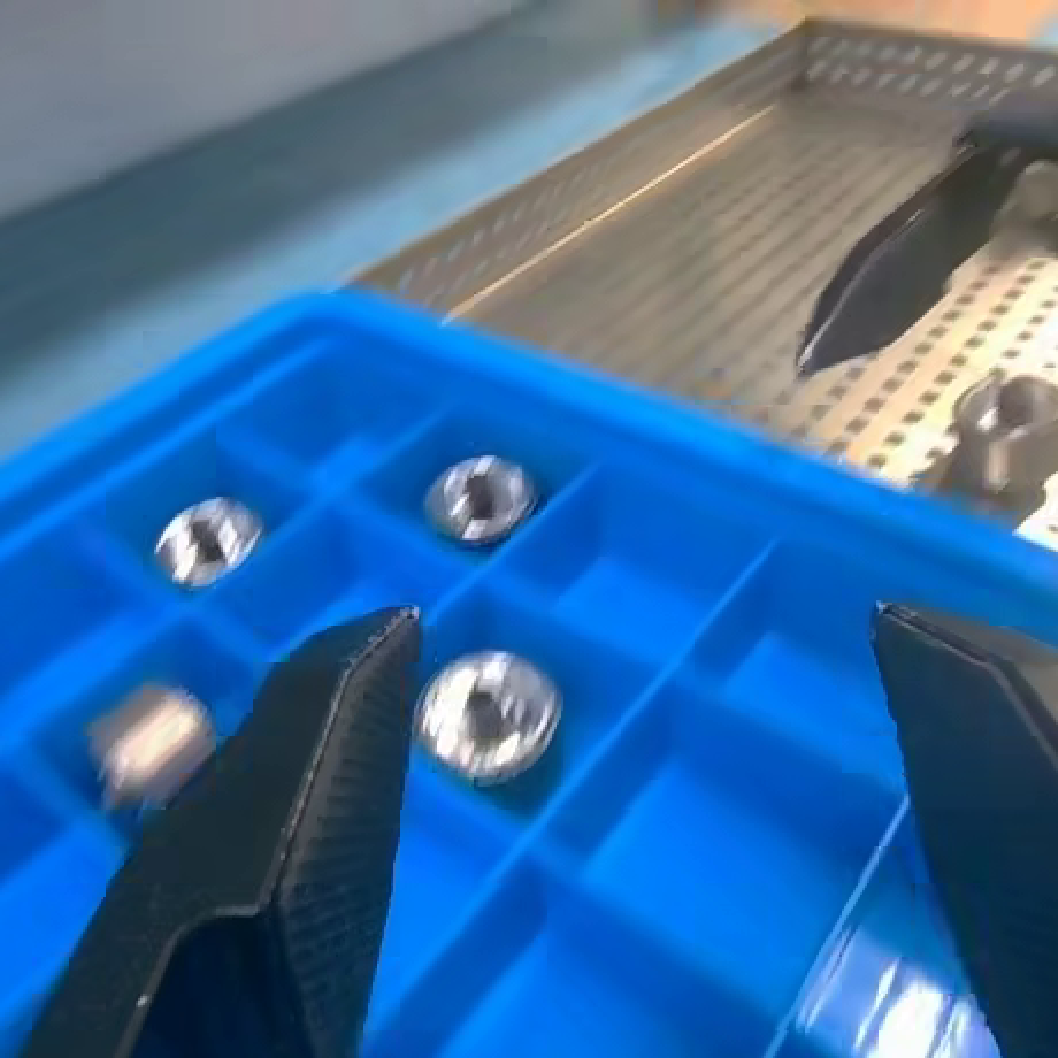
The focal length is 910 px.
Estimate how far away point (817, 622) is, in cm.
22.7
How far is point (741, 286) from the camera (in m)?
0.410
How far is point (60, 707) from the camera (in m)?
0.210
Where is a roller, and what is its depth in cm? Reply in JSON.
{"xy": [486, 711], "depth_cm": 21.4}
